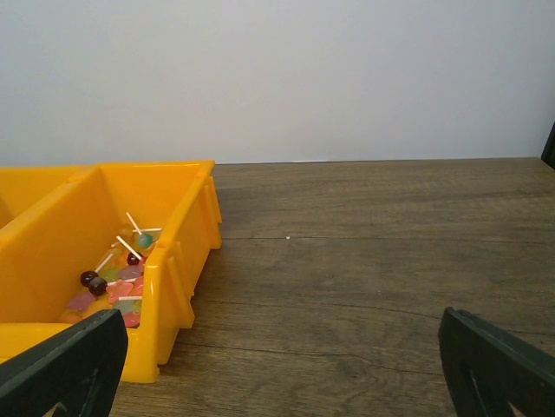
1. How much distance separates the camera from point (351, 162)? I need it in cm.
46 cm
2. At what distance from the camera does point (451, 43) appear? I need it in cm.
41 cm
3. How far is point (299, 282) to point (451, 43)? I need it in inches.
14 in
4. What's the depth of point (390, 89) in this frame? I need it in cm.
44 cm
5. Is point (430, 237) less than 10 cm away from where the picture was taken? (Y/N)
N
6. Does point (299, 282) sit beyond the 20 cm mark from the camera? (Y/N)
Y
